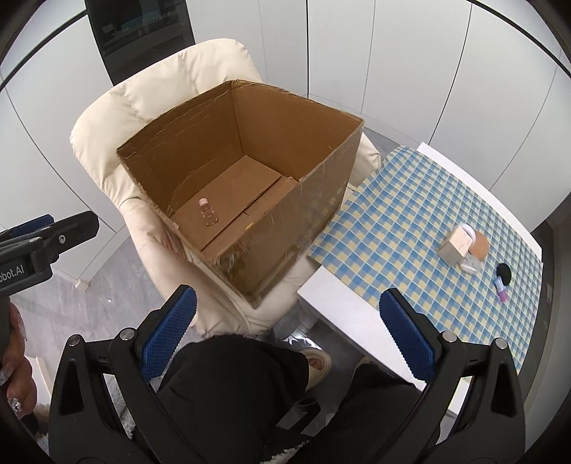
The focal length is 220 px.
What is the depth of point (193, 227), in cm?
44.1
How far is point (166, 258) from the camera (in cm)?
29.7
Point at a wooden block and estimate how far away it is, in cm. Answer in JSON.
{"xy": [455, 248], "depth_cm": 29.9}
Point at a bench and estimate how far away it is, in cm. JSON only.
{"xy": [410, 214], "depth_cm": 39.6}
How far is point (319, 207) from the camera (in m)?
0.314
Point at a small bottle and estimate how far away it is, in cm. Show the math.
Location: (208, 213)
Endpoints: (202, 198), (213, 225)
Apparent span = sqrt((213 - 202)^2 + (225 - 198)^2) = 29 px
Real span ≈ 6.2 cm
Depth = focal length * real span / apparent span = 220 * 6.2 / 29 = 47.0 cm
